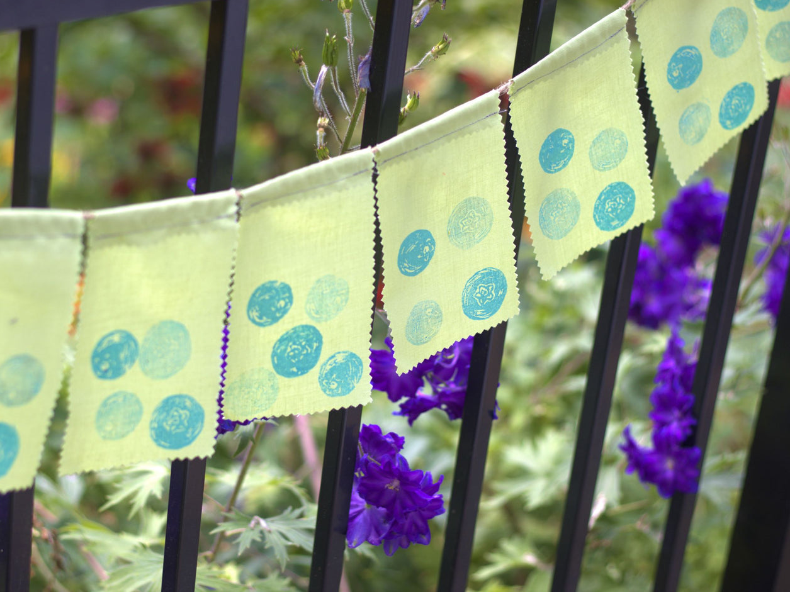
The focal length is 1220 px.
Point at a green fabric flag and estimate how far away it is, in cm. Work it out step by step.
Location: (445, 230)
Opposite edges: (434, 353), (456, 107)
Span in pixels = √((456 - 434)² + (353 - 107)²) = 247 px
Actual span ≈ 15.1 cm
Distance = focal length × actual span / span in pixels = 1220 × 15.1 / 247 = 74.6 cm
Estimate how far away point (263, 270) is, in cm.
68.1
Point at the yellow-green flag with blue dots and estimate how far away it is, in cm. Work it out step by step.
Location: (150, 332)
Opposite edges: (123, 463), (180, 198)
Span in pixels = √((180 - 123)² + (463 - 198)²) = 271 px
Actual span ≈ 14.5 cm
Distance = focal length × actual span / span in pixels = 1220 × 14.5 / 271 = 65.3 cm
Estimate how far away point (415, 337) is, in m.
0.756
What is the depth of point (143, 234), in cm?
63.3
